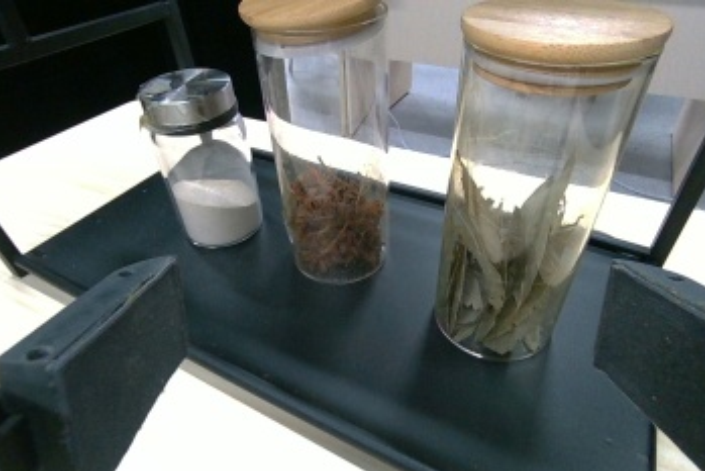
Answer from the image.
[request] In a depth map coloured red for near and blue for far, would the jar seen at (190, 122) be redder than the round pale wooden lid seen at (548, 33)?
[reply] no
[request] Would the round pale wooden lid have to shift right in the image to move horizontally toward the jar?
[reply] no
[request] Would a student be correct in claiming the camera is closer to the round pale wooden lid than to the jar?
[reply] yes
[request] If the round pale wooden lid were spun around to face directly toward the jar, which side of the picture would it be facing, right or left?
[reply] left
